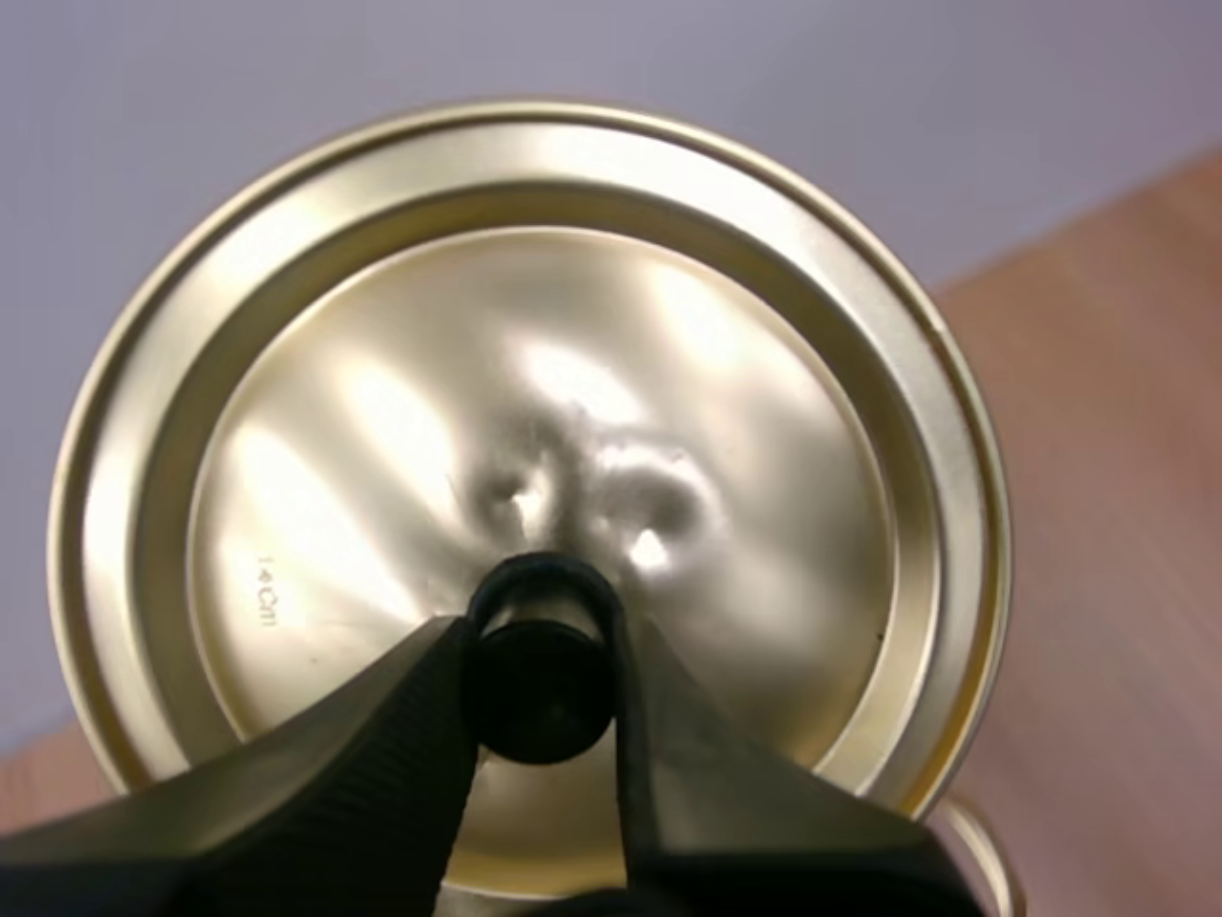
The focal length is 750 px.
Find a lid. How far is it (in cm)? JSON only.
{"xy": [482, 335], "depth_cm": 14.7}
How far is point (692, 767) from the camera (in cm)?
6.9
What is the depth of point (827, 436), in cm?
15.1
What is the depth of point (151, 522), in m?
0.139
